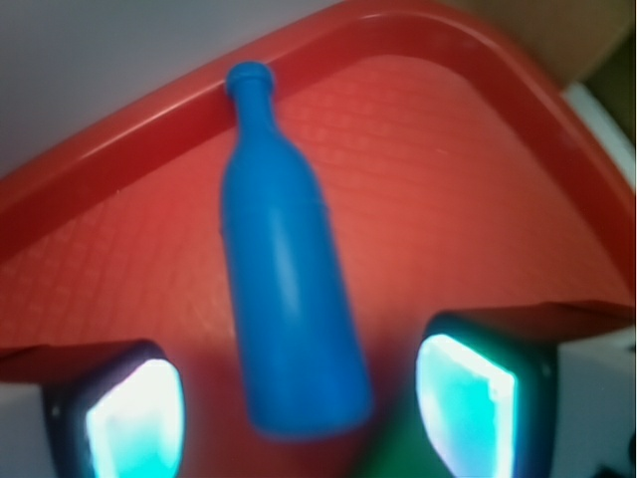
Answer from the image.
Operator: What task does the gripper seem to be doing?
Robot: Reaching to pick up the bottle
Operator: Looking at this photo, what's the depth of pixel (x=374, y=258)?
Robot: approximately 11.5 cm
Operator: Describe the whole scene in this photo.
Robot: A plain blue toy-like bottle lies on a textured red tray with a raised rim. Two gripper fingers with glowing, pale cyan-white pads reach in from the lower left and lower right. A green object is partly visible at the bottom, and there is a grey surface beyond the tray at the upper left.
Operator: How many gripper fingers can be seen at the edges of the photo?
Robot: Two gripper fingers can be seen.
